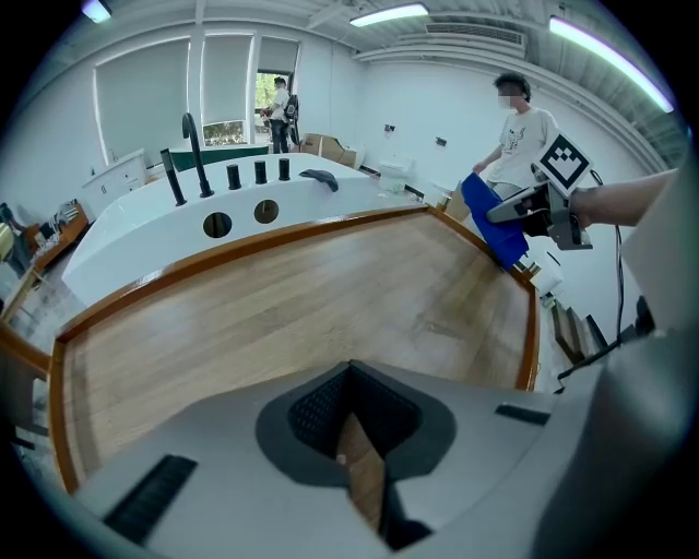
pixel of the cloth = <492, 223>
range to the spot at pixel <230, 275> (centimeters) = 13.6
